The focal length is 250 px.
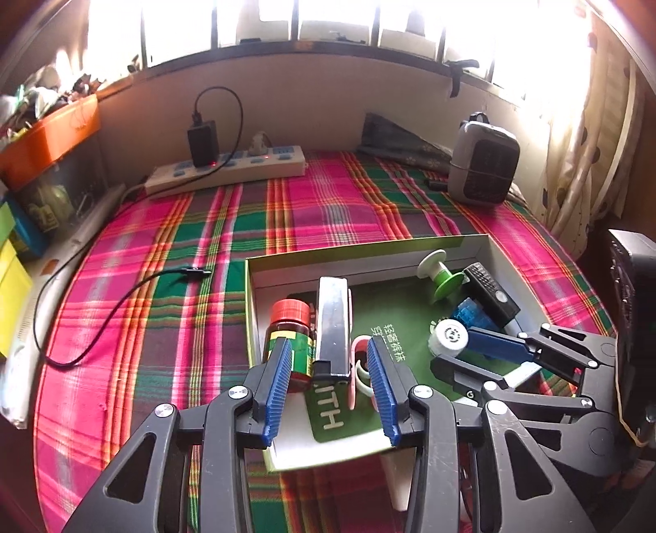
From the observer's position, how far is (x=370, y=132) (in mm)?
412

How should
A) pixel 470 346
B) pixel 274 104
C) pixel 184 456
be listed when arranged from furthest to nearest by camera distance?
pixel 274 104 → pixel 470 346 → pixel 184 456

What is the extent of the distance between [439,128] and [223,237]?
1.518 feet

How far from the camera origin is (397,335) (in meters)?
0.185

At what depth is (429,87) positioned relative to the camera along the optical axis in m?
0.353

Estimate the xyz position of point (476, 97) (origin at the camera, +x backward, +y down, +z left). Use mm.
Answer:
(-364, -386, -317)

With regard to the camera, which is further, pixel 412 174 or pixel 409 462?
pixel 412 174

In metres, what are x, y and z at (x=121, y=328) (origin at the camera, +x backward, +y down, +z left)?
(-0.169, 0.045, 0.185)

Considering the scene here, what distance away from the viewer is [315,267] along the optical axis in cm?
20.4

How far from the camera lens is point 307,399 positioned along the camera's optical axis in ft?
0.489

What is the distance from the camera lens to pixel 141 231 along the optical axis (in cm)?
25.9

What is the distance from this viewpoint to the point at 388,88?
1.168 ft

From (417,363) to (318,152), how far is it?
40.4 centimetres

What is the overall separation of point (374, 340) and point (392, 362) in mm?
18

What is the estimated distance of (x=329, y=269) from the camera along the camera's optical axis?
209 mm

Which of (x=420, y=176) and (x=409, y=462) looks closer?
(x=409, y=462)

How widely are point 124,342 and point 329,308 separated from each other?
0.179 m

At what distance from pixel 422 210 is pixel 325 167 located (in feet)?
0.577

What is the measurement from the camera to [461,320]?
0.606 feet

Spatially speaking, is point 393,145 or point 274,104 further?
point 393,145

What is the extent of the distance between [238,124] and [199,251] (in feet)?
0.914

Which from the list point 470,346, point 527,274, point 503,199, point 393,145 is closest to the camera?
point 470,346

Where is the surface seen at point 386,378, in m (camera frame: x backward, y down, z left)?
(-0.087, 0.037, -0.022)
